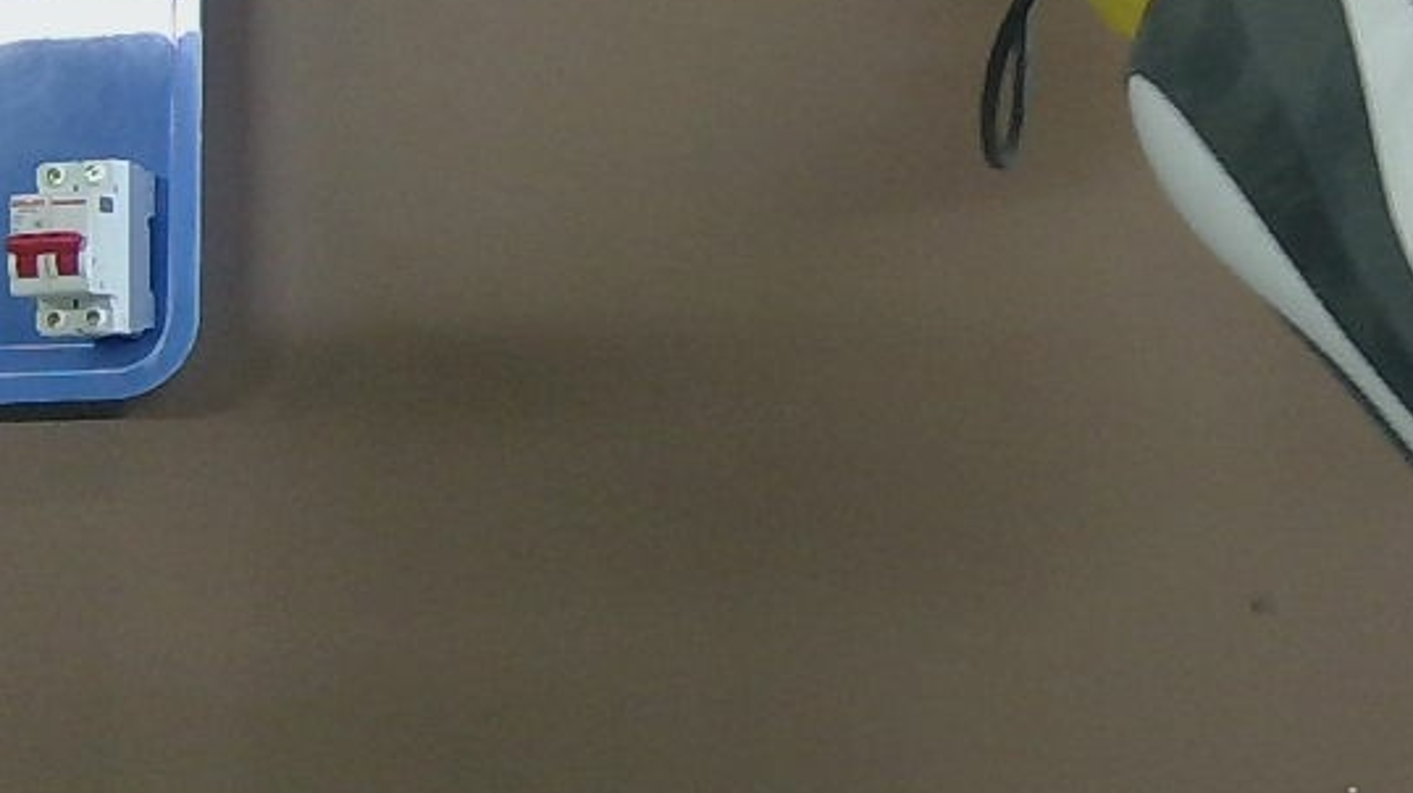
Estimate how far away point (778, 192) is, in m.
0.853
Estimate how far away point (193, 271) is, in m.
0.818
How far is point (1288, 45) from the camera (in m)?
0.394
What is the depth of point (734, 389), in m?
0.844
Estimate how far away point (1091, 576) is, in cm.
83.8
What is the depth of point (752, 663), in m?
0.836
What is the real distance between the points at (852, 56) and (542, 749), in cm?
35.2
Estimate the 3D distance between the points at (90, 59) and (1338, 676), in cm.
65.2
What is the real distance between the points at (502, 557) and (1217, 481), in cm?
33.5
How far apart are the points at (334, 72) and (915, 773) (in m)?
0.429
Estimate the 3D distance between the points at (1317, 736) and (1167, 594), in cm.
9.2
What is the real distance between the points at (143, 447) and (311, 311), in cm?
9.9
